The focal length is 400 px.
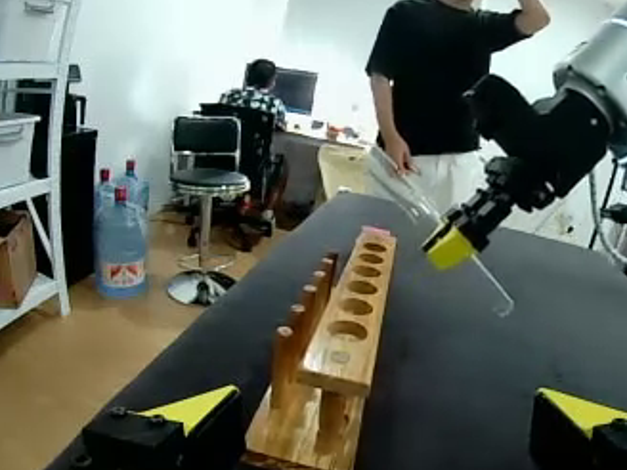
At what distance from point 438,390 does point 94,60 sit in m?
2.233

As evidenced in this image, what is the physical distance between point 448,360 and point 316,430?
170mm

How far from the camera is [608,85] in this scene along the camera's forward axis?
23.6cm

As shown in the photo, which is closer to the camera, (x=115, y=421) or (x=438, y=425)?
(x=115, y=421)

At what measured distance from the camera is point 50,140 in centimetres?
124.1

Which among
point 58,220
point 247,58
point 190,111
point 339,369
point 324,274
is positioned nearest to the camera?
point 339,369

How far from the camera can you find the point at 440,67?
1177 millimetres

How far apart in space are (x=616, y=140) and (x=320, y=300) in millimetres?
287

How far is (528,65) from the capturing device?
2429 millimetres

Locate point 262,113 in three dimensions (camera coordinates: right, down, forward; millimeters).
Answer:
(-298, -675, 2182)

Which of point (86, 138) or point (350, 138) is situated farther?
point (350, 138)

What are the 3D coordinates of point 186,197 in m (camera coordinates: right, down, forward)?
(-0.956, -0.277, 2.905)

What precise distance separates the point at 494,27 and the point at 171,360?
1.277 metres

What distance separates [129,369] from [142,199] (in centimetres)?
114.6

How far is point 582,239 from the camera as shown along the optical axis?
9.112ft

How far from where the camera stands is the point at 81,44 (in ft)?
5.431

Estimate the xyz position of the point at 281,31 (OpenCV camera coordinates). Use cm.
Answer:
(-30.4, -160.5, 291.4)

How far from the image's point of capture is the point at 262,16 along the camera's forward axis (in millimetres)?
2925

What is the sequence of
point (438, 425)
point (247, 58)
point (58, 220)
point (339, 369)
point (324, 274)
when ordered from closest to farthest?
point (339, 369), point (438, 425), point (324, 274), point (58, 220), point (247, 58)

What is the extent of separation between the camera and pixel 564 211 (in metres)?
2.772

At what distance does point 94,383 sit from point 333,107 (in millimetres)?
2449

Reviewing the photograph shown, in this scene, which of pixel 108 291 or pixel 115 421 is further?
pixel 108 291

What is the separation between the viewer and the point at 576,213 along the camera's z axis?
2.741 metres
